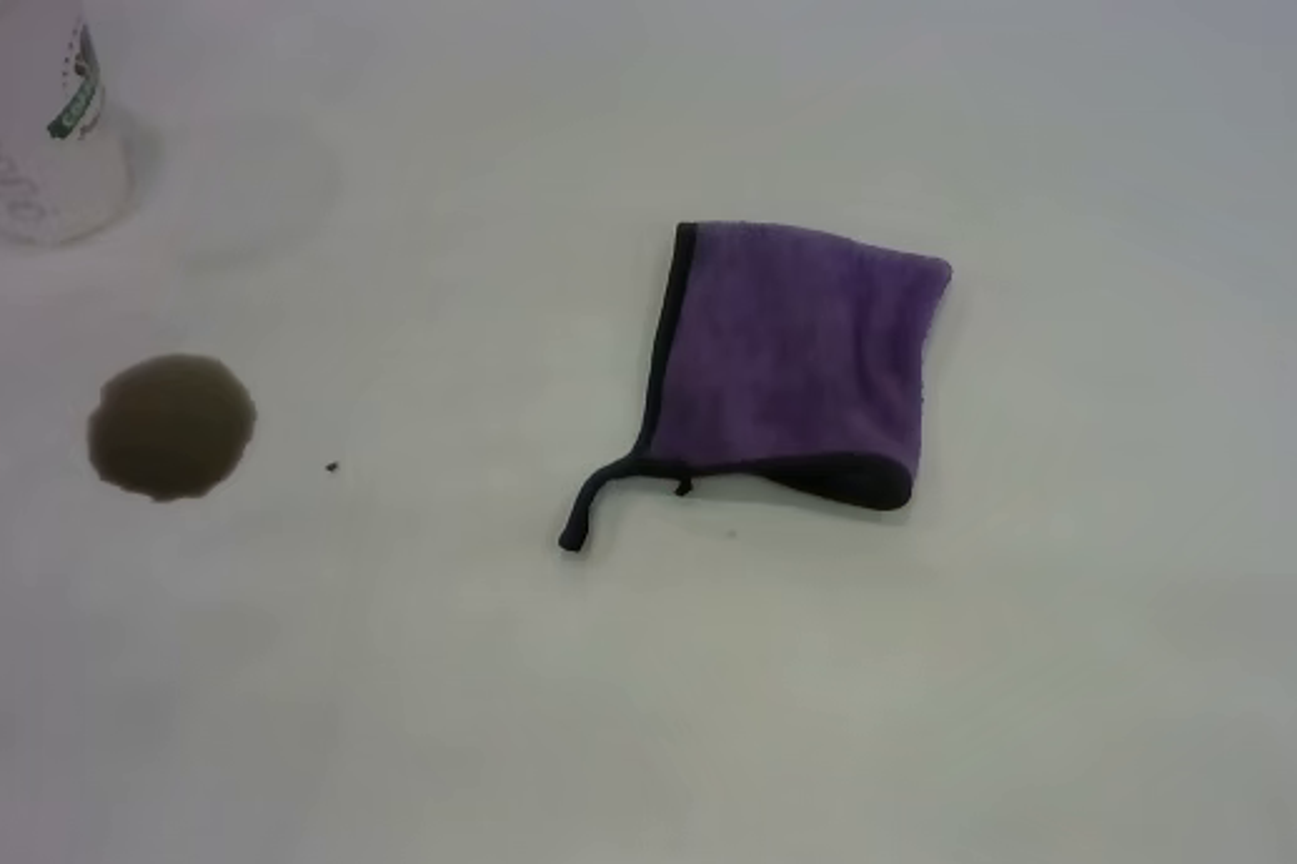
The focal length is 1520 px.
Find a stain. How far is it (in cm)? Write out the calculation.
Position in the image: (171, 424)
Opposite edges: (88, 428), (254, 428)
Apparent size = 254 − 88 = 166 px
True size ≈ 6.0 cm
Depth = focal length × true size ÷ apparent size = 1520 × 6.0 ÷ 166 = 54.9 cm
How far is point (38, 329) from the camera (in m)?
0.59
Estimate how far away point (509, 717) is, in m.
0.52
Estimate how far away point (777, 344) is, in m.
0.58
